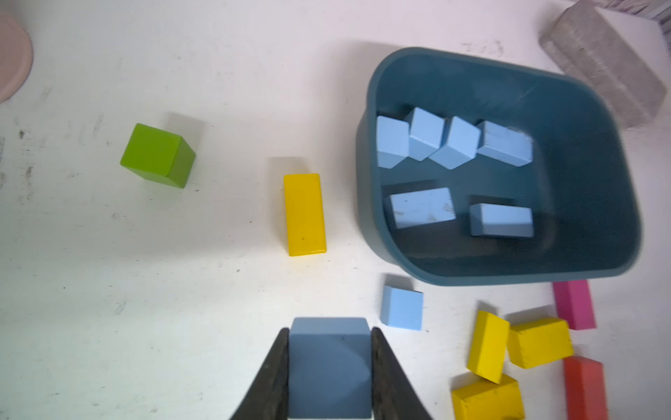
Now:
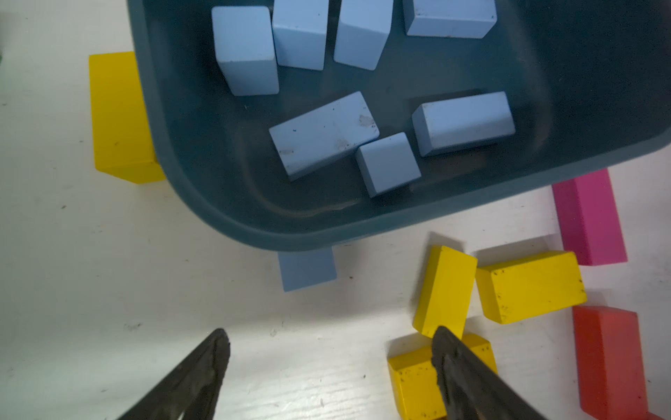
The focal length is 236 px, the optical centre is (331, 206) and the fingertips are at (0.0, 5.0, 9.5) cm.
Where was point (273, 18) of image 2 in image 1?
[411, 131]
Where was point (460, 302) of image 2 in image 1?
[499, 351]
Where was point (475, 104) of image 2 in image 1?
[512, 211]
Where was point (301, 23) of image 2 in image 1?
[425, 138]
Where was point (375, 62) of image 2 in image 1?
[454, 166]
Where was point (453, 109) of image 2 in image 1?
[499, 211]
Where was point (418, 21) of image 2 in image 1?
[484, 148]
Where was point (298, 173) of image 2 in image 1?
[402, 228]
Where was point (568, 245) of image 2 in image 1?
[561, 315]
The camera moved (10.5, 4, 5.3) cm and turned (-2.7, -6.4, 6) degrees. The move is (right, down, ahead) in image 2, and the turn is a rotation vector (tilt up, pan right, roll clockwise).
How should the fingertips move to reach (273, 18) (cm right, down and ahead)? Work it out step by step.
Same point in image 1: (411, 131)
Lens distortion: small
With the camera's turn undone = (411, 131) rotated by (2.7, 6.4, -6) degrees = (434, 105)
Disparity in x = 434 − 273 = 161 px
Pixels from centre = 434 − 331 = 103 px
Depth = (focal length × move right − pixels from centre × move ahead) ÷ disparity = (236 × 10.5 − 103 × 5.3) ÷ 161 = (2478 − 545.9) ÷ 161 = 1932.1 ÷ 161 = 12.0 cm
Right of the camera ≈ -2.9 cm
Down from the camera ≈ -9.0 cm
From the fingertips = (right, down, depth) − fingertips = (-2.9, -9.0, 12.0) − (0.0, 5.0, 9.5) = (-2.9, -14.0, 2.5) cm
Between the fingers? no
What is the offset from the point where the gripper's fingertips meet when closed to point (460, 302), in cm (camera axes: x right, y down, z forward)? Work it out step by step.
Same point in image 1: (499, 351)
Lens distortion: small
With the camera's turn undone = (499, 351) rotated by (2.7, 6.4, -6) degrees = (552, 328)
Disparity in x = 552 − 460 = 92 px
Pixels from centre = 552 − 331 = 221 px
Depth = (focal length × move right − pixels from centre × move ahead) ÷ disparity = (236 × 10.5 − 221 × 5.3) ÷ 92 = (2478 − 1171.3) ÷ 92 = 1306.7 ÷ 92 = 14.2 cm
Right of the camera ≈ 7.8 cm
Down from the camera ≈ 5.4 cm
From the fingertips = (right, down, depth) − fingertips = (7.8, 5.4, 14.2) − (0.0, 5.0, 9.5) = (7.8, 0.4, 4.7) cm
Between the fingers? no
